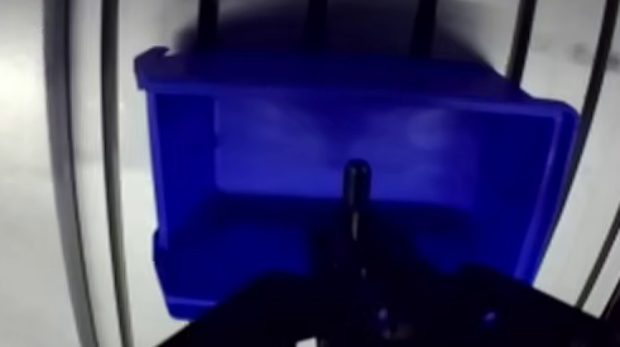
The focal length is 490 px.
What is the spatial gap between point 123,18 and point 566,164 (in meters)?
0.20

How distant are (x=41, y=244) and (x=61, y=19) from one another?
133mm

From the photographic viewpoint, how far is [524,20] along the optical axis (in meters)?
0.22

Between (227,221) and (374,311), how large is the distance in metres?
0.14

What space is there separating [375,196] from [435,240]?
1.51 inches

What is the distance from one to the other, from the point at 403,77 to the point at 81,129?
168 mm

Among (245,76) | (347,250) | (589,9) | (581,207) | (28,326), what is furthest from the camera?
(28,326)

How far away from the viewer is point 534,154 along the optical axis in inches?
6.95

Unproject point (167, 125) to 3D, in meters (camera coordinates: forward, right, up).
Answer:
(0.203, -0.061, 0.021)

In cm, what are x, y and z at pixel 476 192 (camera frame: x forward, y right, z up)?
(23.9, 8.6, -0.9)

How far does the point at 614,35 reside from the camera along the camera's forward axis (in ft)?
0.69

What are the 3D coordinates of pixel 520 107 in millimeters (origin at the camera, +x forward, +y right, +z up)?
(159, 75, 23)

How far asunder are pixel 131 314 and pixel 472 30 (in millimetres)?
259

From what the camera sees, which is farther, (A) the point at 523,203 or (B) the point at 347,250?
(A) the point at 523,203

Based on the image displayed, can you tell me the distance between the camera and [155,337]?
29.6 centimetres

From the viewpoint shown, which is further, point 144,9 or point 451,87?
point 144,9

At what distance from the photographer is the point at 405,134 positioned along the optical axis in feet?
0.77

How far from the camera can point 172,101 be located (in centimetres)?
20.1

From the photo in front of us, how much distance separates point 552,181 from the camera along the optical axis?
167 millimetres

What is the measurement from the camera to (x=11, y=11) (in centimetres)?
19.9

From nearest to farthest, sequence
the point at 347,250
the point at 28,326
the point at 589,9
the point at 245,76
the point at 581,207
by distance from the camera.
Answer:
the point at 347,250 < the point at 245,76 < the point at 589,9 < the point at 581,207 < the point at 28,326

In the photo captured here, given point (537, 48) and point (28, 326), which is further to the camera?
point (28, 326)

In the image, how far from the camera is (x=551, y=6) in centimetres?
20.6
